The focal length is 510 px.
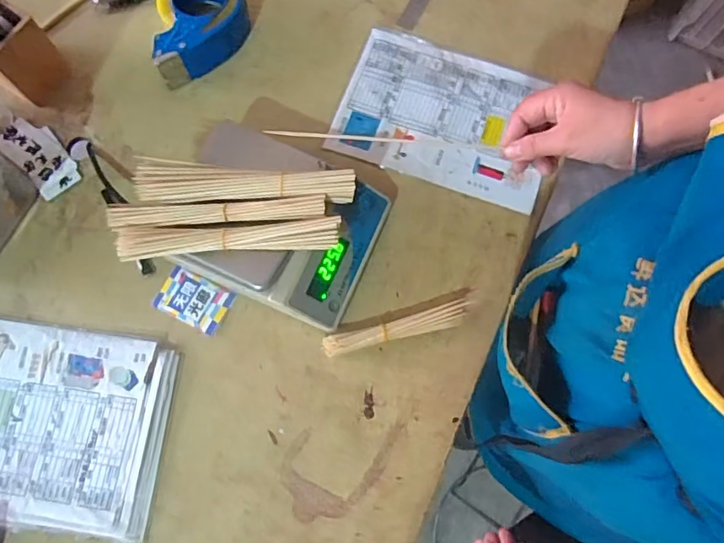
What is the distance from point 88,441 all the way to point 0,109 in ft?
1.545

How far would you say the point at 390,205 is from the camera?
67.1cm

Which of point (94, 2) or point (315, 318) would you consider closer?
point (315, 318)

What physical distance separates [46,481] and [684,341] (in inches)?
25.96

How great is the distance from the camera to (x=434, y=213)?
2.271ft

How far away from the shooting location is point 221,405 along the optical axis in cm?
61.7

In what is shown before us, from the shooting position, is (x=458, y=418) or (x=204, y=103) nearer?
(x=458, y=418)

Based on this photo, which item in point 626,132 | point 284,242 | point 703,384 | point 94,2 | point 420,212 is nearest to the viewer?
point 703,384

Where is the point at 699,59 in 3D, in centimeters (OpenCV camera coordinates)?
(108.5, -68.0, 166.1)

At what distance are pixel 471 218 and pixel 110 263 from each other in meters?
0.477

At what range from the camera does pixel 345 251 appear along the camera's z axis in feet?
2.081

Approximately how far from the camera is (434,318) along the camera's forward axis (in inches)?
25.07

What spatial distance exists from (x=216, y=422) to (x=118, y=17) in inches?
23.74

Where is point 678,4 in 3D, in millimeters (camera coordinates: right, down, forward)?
(1033, -870, 1686)

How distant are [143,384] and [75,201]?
10.84 inches

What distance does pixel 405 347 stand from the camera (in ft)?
2.091

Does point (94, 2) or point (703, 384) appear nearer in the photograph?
point (703, 384)

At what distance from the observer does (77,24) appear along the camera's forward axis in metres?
0.752

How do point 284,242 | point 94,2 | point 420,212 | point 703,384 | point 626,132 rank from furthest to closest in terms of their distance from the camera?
1. point 94,2
2. point 420,212
3. point 284,242
4. point 626,132
5. point 703,384

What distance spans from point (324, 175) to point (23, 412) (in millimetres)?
461

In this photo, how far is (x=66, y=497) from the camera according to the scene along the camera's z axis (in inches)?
22.75

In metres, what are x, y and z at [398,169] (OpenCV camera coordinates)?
(0.050, -0.139, 0.699)

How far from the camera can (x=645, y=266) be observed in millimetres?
389
